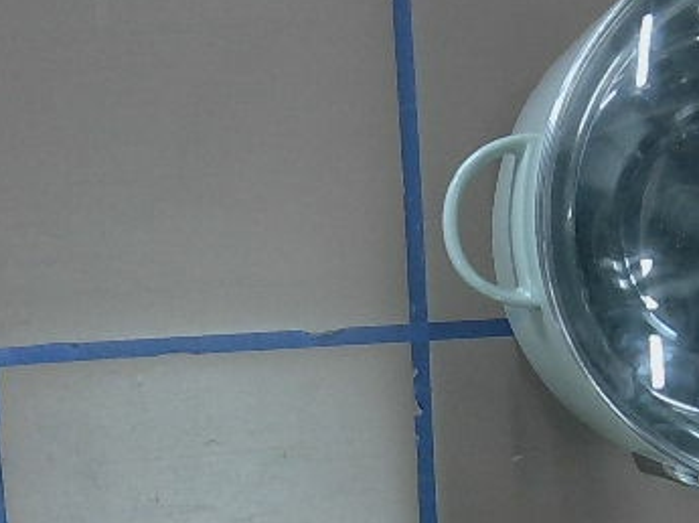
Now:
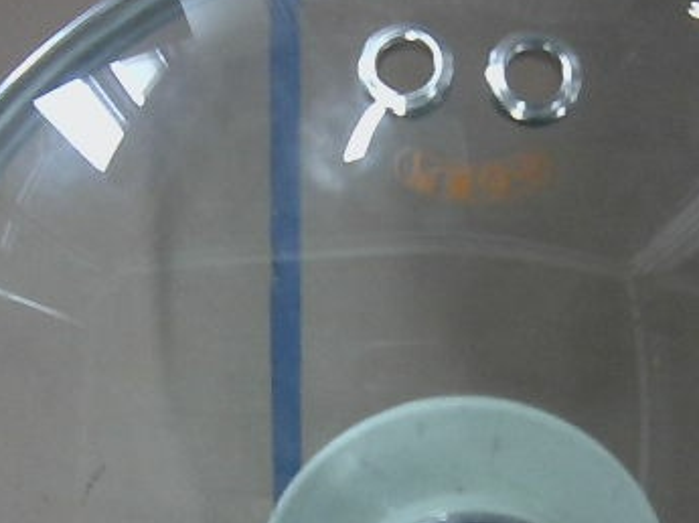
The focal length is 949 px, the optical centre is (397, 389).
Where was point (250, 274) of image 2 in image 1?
out of view
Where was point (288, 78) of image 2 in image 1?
out of view
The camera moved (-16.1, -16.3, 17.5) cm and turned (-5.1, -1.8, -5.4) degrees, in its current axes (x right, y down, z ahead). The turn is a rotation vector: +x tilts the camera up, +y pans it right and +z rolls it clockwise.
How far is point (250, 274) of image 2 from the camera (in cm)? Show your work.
Match in image 1: out of view, so can't triangulate
Estimated depth ≈ 31.4 cm
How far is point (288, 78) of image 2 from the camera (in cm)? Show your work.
Match in image 1: out of view, so can't triangulate
Estimated depth ≈ 29.8 cm
